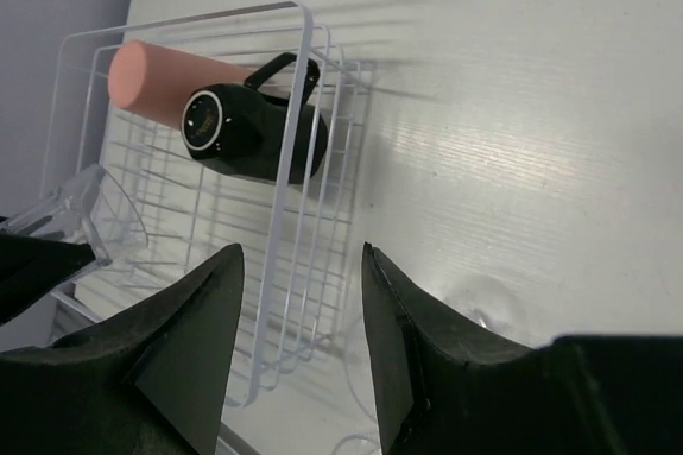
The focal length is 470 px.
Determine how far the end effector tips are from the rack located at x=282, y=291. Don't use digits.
Thirty-four centimetres

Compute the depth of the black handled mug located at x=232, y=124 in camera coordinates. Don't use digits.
Thirty-five centimetres

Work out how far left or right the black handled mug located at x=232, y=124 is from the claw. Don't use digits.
Six centimetres left

